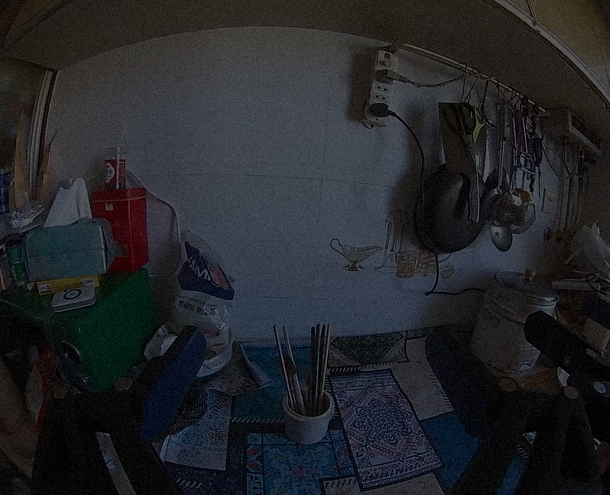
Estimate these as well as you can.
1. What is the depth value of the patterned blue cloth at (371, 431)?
approx. 0.436 m
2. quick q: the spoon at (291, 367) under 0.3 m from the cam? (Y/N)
N
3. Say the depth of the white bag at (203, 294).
approx. 0.522 m
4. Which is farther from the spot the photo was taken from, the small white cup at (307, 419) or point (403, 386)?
point (403, 386)
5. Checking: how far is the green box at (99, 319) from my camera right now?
approx. 0.359 m
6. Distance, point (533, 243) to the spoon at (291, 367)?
approx. 0.904 m
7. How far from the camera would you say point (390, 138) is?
approx. 0.569 m
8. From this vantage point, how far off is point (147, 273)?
approx. 0.552 m
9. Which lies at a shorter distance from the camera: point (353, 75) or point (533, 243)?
point (353, 75)
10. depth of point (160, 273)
approx. 0.607 m
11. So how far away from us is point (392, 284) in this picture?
approx. 0.670 m
